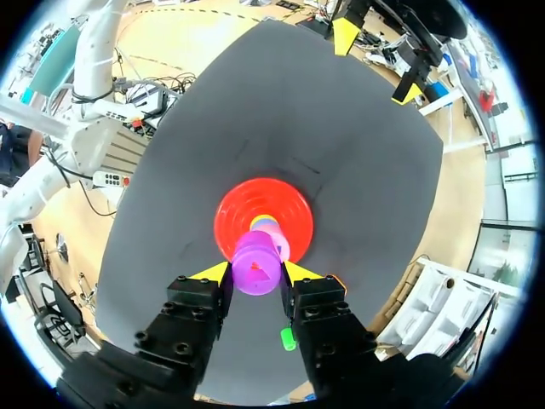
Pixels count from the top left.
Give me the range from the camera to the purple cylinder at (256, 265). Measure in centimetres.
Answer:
Somewhere near 10.4cm.
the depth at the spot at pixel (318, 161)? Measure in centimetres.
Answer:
It's about 31.4cm away.
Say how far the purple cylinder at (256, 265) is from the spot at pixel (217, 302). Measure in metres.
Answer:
Around 0.036m.
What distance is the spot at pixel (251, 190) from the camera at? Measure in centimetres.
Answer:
Depth: 29.2cm.
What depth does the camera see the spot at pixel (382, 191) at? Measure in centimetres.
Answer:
Looks like 31.2cm.
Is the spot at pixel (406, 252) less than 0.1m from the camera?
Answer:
no
